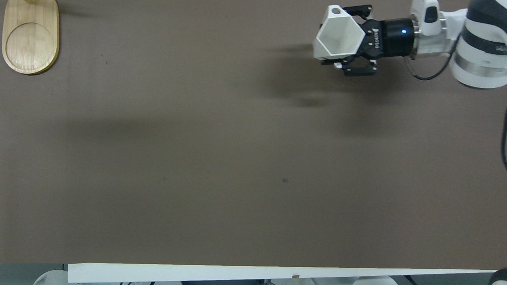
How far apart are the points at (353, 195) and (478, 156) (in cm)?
32.1
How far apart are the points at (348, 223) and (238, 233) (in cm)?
26.6
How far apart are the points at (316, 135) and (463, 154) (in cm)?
36.3
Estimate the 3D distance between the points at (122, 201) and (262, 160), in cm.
35.3
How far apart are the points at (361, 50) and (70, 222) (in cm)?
75.5
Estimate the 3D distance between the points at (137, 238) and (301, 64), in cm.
57.6
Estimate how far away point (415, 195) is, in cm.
84.0
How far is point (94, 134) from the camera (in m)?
0.843
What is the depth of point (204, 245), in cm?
82.0
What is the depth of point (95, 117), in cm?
84.7
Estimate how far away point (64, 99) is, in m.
0.847
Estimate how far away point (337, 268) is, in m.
0.819
